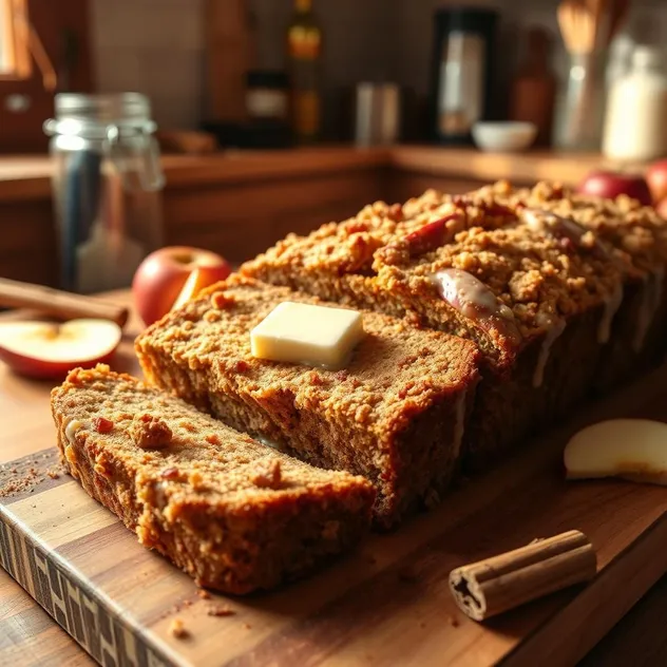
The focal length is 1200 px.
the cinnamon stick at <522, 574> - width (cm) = 1.3
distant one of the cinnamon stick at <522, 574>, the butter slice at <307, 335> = butter slice
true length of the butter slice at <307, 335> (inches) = 1.3
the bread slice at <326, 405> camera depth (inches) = 13.3
